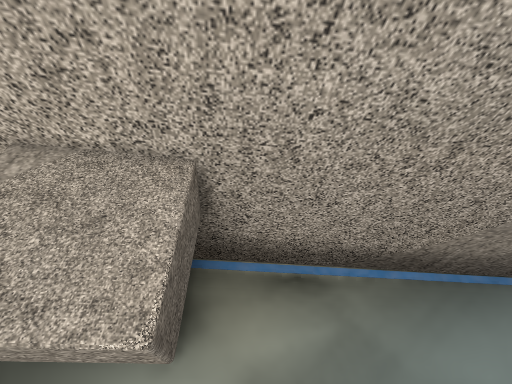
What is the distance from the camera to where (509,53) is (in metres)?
0.416

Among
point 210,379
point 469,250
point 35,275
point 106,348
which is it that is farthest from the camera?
point 469,250

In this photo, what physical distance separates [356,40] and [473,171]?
516mm

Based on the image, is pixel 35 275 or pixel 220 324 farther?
pixel 220 324

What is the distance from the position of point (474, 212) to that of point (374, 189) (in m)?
0.389

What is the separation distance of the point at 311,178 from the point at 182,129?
35.9 centimetres

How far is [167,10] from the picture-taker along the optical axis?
372 mm

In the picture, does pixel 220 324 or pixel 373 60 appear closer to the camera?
pixel 373 60

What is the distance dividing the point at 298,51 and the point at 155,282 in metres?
0.470

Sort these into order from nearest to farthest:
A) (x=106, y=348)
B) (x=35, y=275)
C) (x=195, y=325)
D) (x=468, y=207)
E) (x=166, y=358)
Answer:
(x=106, y=348), (x=35, y=275), (x=166, y=358), (x=195, y=325), (x=468, y=207)

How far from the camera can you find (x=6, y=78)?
1.494ft

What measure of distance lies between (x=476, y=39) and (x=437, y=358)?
73.5cm

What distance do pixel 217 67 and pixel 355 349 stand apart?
0.734 meters

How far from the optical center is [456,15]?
0.375m

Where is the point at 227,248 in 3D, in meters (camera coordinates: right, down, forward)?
(-0.119, 0.236, 1.000)

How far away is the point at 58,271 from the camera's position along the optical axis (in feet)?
1.329

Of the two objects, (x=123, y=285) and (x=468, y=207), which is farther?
(x=468, y=207)

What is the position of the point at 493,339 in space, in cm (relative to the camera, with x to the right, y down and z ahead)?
(67.0, 41.6, 67.6)

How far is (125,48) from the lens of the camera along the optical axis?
414 millimetres

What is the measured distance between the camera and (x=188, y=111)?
507 mm

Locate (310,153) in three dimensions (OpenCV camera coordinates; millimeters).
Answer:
(135, -96, 595)

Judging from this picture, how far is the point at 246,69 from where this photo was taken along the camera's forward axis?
44.0 cm

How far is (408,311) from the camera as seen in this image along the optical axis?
696 millimetres
